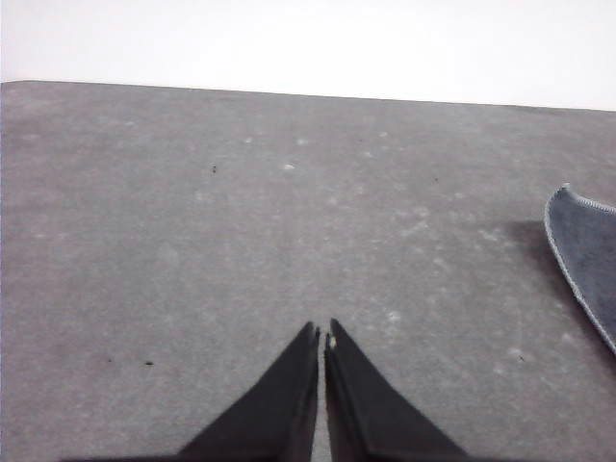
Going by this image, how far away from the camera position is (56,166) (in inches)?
17.18

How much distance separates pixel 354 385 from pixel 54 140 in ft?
1.696

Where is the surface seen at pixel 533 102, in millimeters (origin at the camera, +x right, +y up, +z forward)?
(354, 213, 731)

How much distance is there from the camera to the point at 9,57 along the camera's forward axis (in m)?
0.640

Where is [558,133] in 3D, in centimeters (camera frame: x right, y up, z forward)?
(34.5, 14.1, 63.7)

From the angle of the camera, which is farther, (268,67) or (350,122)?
(268,67)

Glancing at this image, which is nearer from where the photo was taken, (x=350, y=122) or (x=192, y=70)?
(x=350, y=122)

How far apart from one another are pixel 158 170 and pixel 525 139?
48.0 centimetres

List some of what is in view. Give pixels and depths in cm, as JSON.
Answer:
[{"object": "bare grey table", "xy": [241, 241], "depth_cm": 35.5}]

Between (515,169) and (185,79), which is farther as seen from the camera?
(185,79)

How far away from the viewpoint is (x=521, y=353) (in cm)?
27.6

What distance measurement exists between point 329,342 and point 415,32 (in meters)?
0.648

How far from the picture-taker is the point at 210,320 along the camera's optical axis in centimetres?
28.0

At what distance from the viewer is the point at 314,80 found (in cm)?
68.7

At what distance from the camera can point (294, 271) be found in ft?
1.074

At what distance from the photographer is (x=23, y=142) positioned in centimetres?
47.7

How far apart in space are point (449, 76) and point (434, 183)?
1.011 feet

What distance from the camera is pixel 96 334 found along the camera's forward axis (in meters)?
0.264
